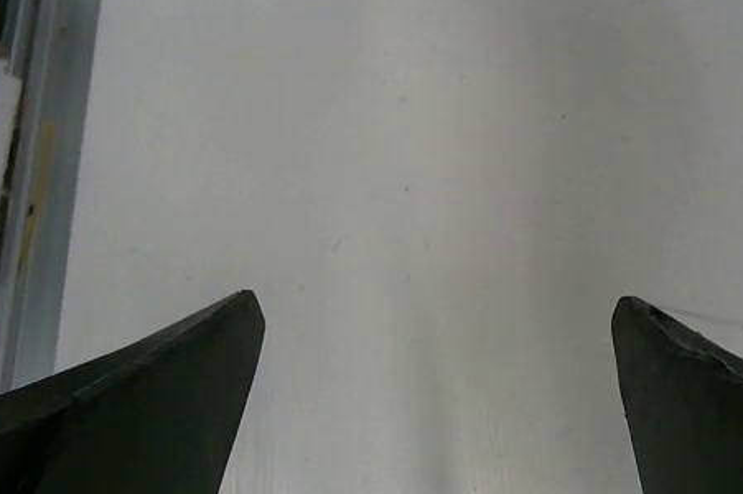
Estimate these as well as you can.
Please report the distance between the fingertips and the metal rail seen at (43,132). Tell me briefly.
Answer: The distance separating the metal rail seen at (43,132) from the fingertips is 373 mm.
